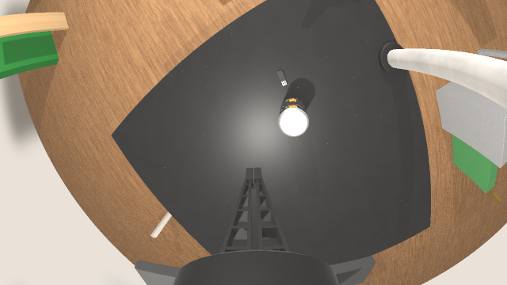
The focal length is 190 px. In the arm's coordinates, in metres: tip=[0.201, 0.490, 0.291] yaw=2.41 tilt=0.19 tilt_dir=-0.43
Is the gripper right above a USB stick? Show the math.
USB stick: at (281, 77)
Where the gripper would land: (276, 100)
Error right in the image ≈ 0.013 m
Error up in the image ≈ 0.062 m
Image right, in the arm's axes = (cos(yaw), sin(yaw)) = (cos(2.41), sin(2.41)) = (-0.744, 0.668)
Image up, in the arm's axes = (-sin(yaw), cos(yaw)) = (-0.668, -0.744)
Move = error right * image right + error up * image up = 0.013 * (-0.744, 0.668) + 0.062 * (-0.668, -0.744) = (-0.051, -0.037) m
Target = tip + move = (0.201, 0.490) + (-0.051, -0.037) = (0.150, 0.453) m
Length of the move = sqrt((-0.051)^2 + (-0.037)^2) = 0.063 m
Lined up (within 0.02 m)? 0.063 >= 0.02, so no
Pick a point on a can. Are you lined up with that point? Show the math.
Can: at (293, 118)
Where the gripper would land: (276, 100)
Error right in the image ≈ 0.043 m
Error up in the image ≈ -0.013 m
Image right, in the arm's axes = (cos(yaw), sin(yaw)) = (cos(2.41), sin(2.41)) = (-0.744, 0.668)
Image up, in the arm's axes = (-sin(yaw), cos(yaw)) = (-0.668, -0.744)
Move = error right * image right + error up * image up = 0.043 * (-0.744, 0.668) + (-0.013) * (-0.668, -0.744) = (-0.023, 0.038) m
Target = tip + move = (0.201, 0.490) + (-0.023, 0.038) = (0.178, 0.528) m
Length of the move = sqrt((-0.023)^2 + 0.038^2) = 0.044 m
Lined up (within 0.02 m)? 0.044 >= 0.02, so no
